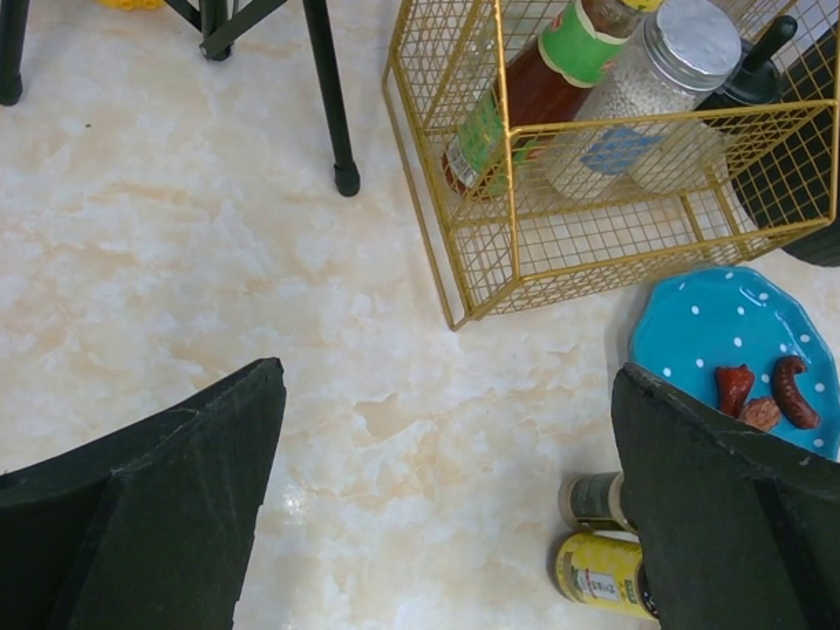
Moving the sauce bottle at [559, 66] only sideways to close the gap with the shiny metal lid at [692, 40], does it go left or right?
right

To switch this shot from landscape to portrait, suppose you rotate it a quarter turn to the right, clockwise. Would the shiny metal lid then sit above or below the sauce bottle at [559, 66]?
below

